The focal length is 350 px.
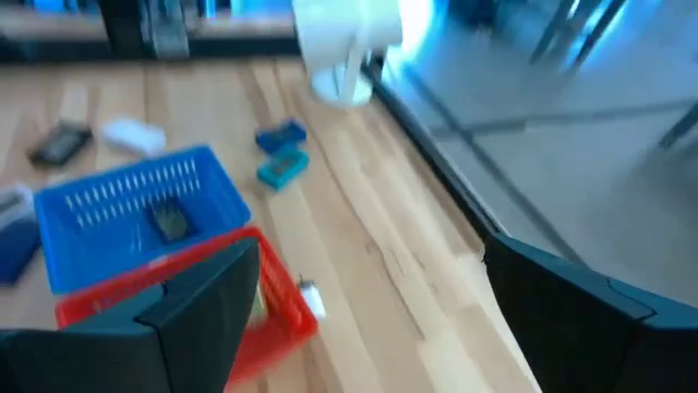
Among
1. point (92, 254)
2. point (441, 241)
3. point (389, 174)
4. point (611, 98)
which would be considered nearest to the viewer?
point (92, 254)

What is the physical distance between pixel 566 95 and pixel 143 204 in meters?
3.07

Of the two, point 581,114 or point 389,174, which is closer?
point 389,174

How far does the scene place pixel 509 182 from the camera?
1.91 metres

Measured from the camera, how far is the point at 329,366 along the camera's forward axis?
1.014 ft

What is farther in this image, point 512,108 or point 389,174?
point 512,108

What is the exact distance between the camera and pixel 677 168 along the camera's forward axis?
224.4 cm

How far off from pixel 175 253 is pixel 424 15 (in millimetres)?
3582

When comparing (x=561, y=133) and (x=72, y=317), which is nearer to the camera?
(x=72, y=317)

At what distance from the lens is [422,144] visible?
52.5 centimetres

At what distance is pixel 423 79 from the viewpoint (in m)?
2.51

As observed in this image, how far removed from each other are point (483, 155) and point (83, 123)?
1.94m

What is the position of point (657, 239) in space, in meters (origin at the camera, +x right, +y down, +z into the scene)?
(1.578, 0.221, 1.797)

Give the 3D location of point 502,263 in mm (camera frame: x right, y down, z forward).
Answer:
(43, 19, 98)

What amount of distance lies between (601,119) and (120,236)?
9.936 feet

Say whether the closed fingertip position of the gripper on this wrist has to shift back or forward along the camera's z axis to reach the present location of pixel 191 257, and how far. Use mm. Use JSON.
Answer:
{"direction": "forward", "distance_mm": 192}

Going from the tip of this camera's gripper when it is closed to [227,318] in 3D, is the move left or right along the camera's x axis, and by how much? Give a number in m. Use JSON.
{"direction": "left", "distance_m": 0.039}

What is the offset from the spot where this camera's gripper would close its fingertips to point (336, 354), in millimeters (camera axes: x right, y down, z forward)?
(-21, 122, 208)

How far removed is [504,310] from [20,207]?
43.8 cm

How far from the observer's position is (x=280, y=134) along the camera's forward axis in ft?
1.58

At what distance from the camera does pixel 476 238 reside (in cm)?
43.4

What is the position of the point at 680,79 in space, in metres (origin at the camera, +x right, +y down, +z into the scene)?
(2.698, -0.950, 2.867)

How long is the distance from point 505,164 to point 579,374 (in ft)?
6.99

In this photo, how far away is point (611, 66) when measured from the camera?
2.99 m

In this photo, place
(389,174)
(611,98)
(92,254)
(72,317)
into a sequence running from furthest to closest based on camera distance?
1. (611,98)
2. (389,174)
3. (92,254)
4. (72,317)

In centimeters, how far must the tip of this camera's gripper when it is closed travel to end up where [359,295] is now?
26.4

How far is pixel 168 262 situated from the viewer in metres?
0.29
